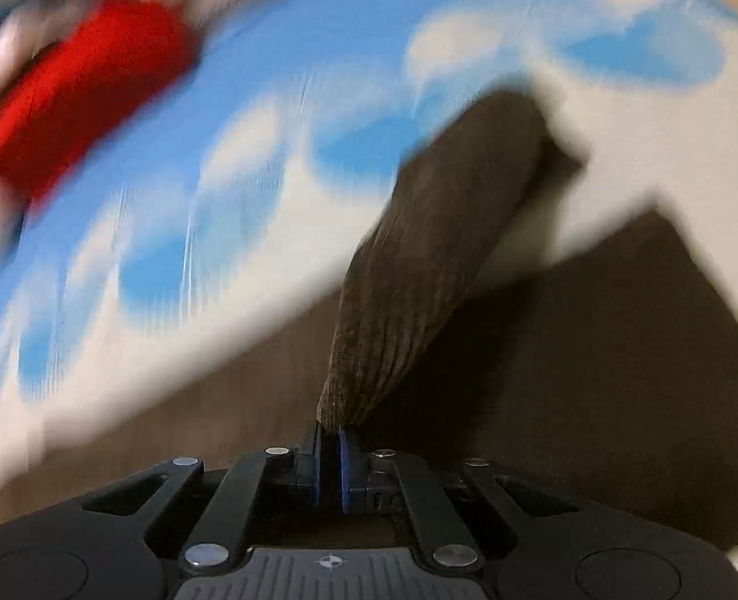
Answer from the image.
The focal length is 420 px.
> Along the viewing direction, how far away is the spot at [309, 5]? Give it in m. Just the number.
0.716
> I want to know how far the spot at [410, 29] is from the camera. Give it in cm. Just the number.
52.0
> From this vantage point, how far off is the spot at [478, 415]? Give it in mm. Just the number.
253
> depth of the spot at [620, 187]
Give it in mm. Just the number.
293
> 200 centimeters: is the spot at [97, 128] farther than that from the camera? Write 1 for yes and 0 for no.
0
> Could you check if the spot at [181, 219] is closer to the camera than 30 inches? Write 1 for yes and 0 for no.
1
